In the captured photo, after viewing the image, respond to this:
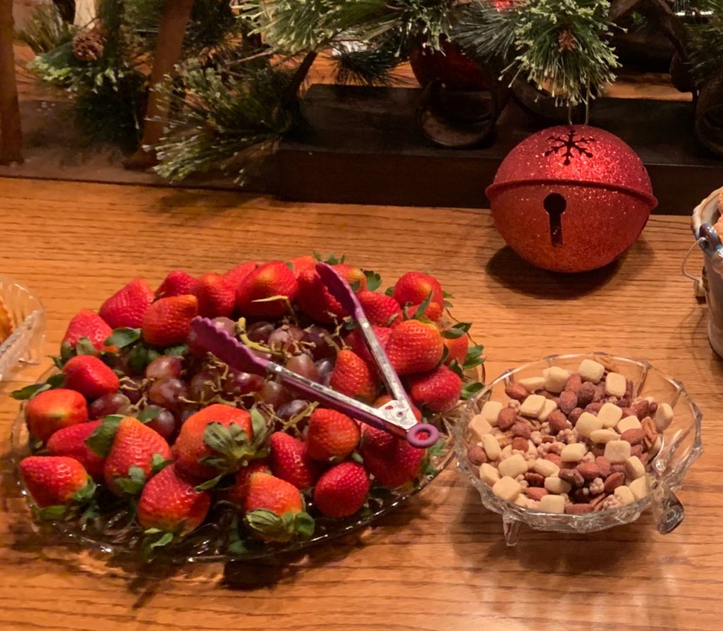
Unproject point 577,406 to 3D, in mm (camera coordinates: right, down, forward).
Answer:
(156, 65, 605)

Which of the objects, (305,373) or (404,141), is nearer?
(305,373)

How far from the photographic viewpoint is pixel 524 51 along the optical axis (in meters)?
0.84

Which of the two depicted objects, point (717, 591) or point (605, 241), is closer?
point (717, 591)

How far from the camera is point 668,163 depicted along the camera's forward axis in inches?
35.0

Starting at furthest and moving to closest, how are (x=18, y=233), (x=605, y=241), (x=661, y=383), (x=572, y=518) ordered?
(x=18, y=233), (x=605, y=241), (x=661, y=383), (x=572, y=518)

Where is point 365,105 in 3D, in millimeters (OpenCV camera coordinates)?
(5, -260, 1037)

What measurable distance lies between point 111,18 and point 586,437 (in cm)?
79

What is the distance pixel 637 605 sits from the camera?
1.73 ft

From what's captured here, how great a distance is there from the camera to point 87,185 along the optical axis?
1026 millimetres

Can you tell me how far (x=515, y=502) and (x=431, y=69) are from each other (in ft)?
1.99

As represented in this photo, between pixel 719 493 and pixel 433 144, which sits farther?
pixel 433 144

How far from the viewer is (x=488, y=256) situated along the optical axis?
0.89 meters

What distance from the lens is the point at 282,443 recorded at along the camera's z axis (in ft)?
1.77

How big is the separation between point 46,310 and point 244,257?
0.69 feet

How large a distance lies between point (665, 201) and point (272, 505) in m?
0.62

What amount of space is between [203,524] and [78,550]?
0.10 m

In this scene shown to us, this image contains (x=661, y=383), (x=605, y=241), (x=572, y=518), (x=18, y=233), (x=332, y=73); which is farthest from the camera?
(x=332, y=73)

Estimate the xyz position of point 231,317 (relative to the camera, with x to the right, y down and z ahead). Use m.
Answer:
(-0.10, 0.00, 0.65)

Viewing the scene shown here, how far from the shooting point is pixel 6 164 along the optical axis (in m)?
1.06

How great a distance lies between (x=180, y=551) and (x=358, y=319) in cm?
20

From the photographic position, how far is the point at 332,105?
103cm

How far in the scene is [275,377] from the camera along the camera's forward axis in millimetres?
583
